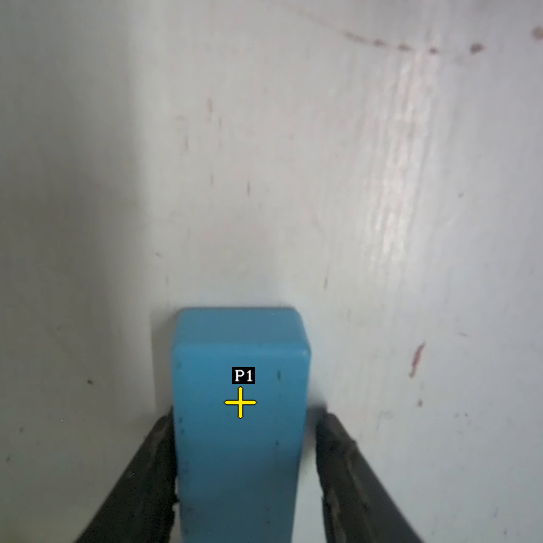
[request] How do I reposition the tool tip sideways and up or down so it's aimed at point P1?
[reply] left: 0.002 meters and up: 0.024 meters
